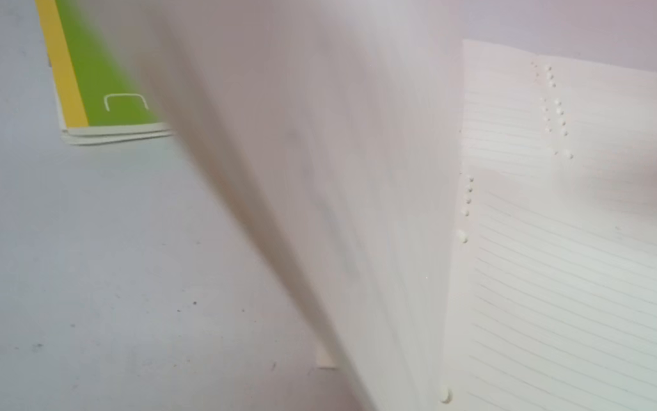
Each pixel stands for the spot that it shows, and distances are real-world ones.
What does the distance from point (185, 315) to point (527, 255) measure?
18.6 cm

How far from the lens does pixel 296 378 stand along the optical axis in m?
0.20

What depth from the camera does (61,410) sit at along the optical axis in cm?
19.7

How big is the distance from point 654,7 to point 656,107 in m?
0.15

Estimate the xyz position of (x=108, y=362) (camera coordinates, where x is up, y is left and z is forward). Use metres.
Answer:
(-0.067, 0.096, 0.208)

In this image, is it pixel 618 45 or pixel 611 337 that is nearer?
pixel 611 337

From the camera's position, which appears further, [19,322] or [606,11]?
[606,11]

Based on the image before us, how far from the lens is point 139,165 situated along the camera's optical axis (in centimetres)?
27.0

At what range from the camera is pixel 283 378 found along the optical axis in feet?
0.66

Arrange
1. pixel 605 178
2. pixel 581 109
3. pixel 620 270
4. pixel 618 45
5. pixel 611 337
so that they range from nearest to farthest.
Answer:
pixel 611 337
pixel 620 270
pixel 605 178
pixel 581 109
pixel 618 45

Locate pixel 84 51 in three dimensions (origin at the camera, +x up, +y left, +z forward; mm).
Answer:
(78, 132, 285)

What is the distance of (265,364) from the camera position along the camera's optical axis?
8.05 inches

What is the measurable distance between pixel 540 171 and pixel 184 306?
0.23 meters

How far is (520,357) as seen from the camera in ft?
0.66

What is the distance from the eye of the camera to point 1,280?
232mm

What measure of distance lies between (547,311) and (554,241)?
4.5 centimetres

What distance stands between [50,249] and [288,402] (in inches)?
5.46

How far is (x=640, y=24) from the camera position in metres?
0.38

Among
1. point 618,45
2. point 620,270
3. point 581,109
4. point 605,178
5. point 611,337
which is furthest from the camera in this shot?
point 618,45

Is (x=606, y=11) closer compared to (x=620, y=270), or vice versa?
(x=620, y=270)

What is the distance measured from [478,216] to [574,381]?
0.10 metres

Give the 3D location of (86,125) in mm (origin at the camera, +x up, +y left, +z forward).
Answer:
(35, 120, 254)

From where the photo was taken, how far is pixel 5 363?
209 millimetres
